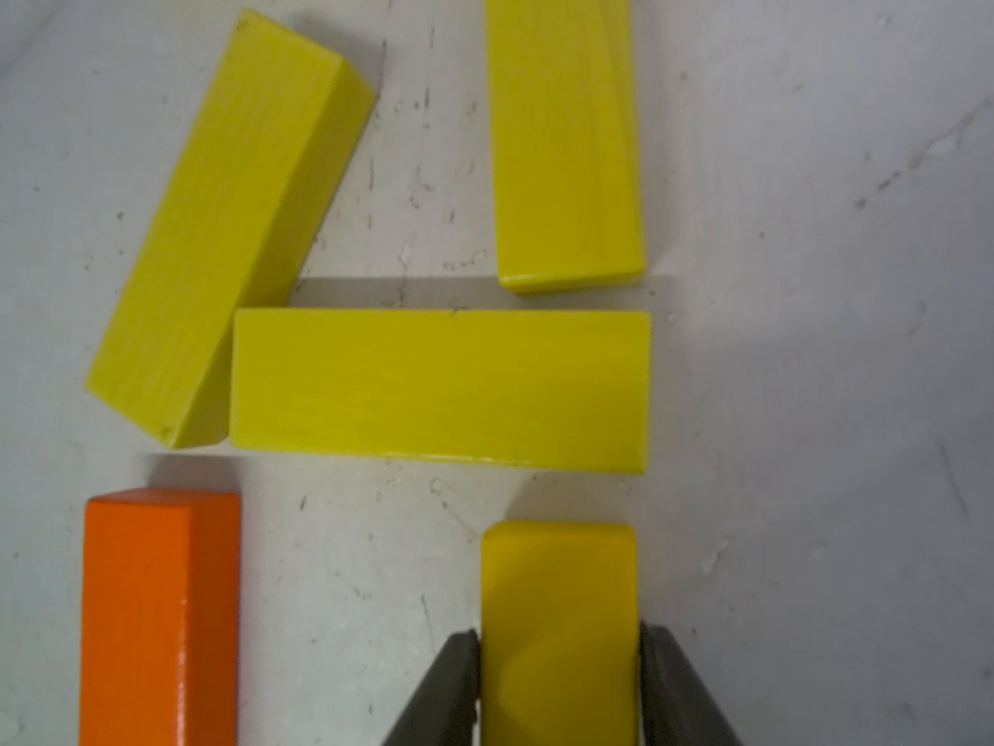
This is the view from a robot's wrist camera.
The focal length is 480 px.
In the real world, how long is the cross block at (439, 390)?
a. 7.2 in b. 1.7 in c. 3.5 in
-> c
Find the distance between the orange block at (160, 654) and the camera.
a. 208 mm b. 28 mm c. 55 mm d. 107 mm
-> d
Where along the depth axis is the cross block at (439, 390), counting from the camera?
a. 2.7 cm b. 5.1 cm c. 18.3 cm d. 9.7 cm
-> d
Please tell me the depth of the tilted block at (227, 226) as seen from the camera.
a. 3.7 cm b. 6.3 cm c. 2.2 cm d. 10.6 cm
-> d
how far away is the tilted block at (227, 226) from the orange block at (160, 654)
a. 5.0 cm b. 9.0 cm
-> b
